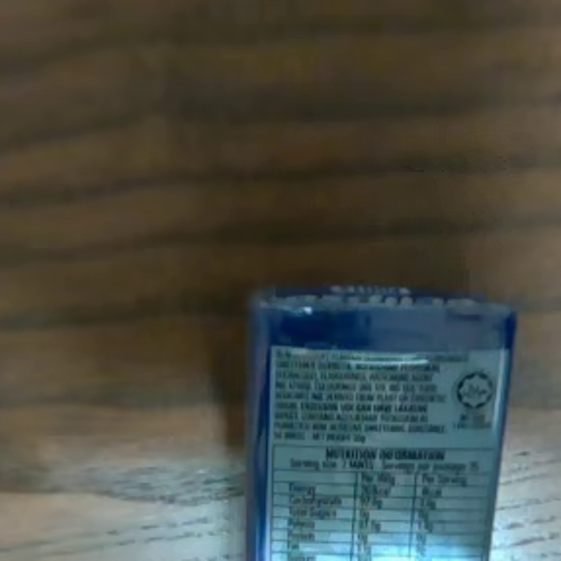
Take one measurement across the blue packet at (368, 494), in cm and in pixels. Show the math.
Actual size ≈ 3.7 cm
Edges: (249, 491), (493, 498)
Size in pixels = sqrt((493 - 249)^2 + (498 - 491)^2) = 244 px
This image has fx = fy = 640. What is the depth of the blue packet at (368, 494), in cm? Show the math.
Depth = focal length * actual size / size in pixels = 640 * 3.7 / 244 = 9.7 cm
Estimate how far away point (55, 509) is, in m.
0.122
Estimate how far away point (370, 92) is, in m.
0.104
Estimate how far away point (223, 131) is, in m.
0.106
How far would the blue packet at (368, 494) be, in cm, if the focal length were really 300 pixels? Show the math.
Depth = focal length * actual size / size in pixels = 300 * 3.7 / 244 = 4.5 cm
